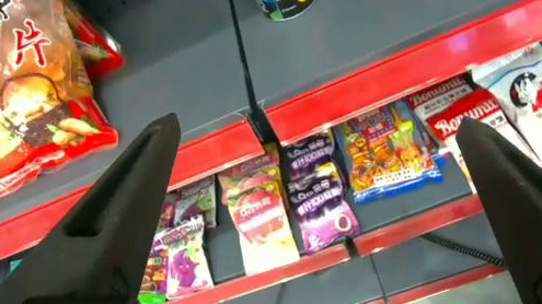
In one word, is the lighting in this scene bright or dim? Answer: Bright
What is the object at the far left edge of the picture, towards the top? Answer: It is a large, shiny food package with red areas and a picture of food on its front.
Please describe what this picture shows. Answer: The picture shows a tilted view of grey shelves with red edges holding colourful packaged snacks, with two dark gripper fingers in the foreground.
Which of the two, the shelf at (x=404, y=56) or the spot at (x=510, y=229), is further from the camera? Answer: shelf at (x=404, y=56)
